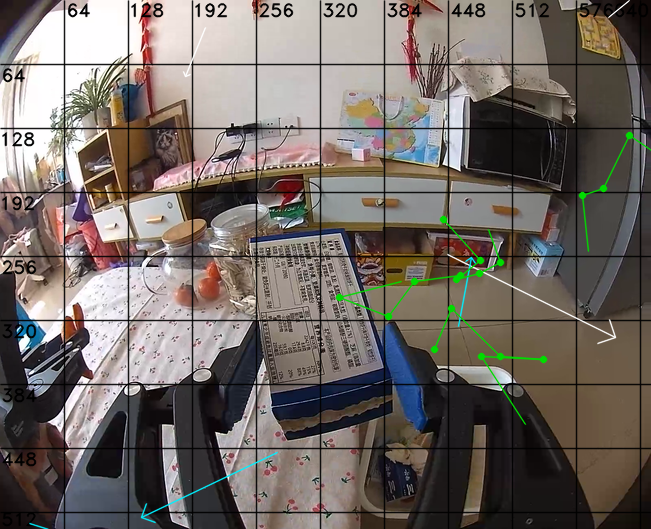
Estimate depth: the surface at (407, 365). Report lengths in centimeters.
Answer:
Around 8.0cm.
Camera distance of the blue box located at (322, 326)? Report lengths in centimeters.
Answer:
Maybe 11.4cm.
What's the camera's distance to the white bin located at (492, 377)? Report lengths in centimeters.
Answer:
Close to 29.3cm.
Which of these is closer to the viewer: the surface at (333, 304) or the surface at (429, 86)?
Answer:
It's the surface at (333, 304).
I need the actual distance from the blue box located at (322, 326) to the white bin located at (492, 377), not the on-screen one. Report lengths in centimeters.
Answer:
34.4cm or so.
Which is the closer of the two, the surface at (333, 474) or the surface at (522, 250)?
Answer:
That's the surface at (333, 474).
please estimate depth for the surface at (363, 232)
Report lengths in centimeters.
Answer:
It's about 95.2cm away.
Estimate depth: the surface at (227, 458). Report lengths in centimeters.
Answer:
About 18.7cm.
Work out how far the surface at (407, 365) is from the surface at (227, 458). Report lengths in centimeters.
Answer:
~23.5cm
